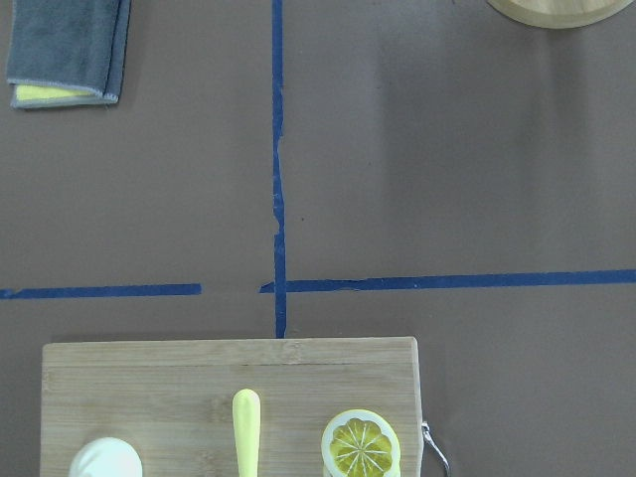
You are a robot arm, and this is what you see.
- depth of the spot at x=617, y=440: 13.2 inches
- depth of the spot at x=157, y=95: 17.0 inches
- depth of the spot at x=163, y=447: 15.1 inches
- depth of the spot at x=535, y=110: 14.5 inches
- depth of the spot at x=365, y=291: 14.9 inches
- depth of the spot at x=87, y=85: 16.8 inches
